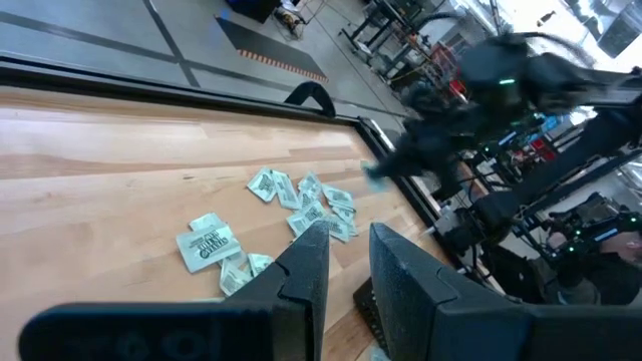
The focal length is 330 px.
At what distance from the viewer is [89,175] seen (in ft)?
0.906

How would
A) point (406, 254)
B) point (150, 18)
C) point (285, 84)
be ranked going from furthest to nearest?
point (285, 84), point (150, 18), point (406, 254)

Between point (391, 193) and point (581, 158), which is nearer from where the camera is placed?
point (581, 158)

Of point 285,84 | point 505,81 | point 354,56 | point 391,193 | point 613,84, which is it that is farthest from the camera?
point 354,56

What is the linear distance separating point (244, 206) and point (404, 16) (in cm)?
454.1

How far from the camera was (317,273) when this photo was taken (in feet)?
0.246

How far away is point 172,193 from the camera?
32.3cm

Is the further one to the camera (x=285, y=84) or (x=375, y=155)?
(x=285, y=84)

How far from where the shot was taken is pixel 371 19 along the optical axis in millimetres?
4418

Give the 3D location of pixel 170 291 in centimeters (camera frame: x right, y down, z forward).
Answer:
(-12.4, 8.8, 26.1)

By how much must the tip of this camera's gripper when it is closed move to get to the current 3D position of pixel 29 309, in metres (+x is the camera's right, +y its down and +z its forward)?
(-0.191, 0.059, 0.088)

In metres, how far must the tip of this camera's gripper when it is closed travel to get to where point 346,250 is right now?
0.368

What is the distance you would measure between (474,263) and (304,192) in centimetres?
46.4

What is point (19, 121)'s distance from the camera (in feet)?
0.869

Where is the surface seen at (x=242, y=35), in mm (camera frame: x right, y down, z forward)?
(-757, -1380, 3023)

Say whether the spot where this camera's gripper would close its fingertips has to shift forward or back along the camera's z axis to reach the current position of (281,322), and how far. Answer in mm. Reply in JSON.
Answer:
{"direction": "back", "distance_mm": 63}

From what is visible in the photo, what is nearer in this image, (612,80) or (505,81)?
(505,81)

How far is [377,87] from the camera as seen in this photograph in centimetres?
484.7

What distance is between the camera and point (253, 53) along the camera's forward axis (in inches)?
115.15

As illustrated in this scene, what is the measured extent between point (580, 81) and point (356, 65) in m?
4.853

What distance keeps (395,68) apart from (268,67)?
2203mm

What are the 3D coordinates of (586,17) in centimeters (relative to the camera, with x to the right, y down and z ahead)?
(278.4, -175.2, 340.1)

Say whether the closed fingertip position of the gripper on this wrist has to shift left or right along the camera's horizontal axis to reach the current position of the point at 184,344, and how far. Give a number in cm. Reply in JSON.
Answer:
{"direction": "left", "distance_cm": 2.7}

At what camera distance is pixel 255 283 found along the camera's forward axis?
6.8 centimetres

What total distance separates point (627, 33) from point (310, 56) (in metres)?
3.259

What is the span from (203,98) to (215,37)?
2524 mm

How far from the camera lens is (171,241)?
28.9 cm
